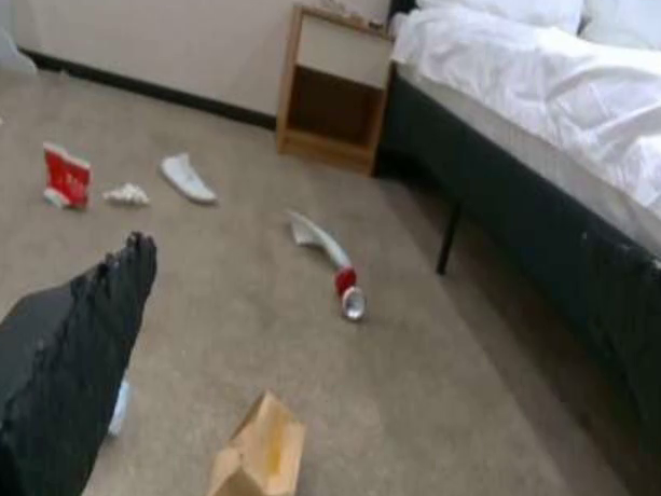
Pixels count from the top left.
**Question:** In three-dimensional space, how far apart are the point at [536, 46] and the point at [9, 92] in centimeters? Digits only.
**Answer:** 169

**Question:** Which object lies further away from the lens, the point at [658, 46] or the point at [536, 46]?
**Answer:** point at [658, 46]

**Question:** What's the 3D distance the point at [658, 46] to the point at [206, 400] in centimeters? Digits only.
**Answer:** 236

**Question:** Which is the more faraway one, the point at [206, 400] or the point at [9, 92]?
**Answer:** point at [9, 92]

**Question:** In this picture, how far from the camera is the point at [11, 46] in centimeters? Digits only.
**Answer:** 203

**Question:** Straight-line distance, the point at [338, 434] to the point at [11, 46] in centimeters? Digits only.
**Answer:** 190

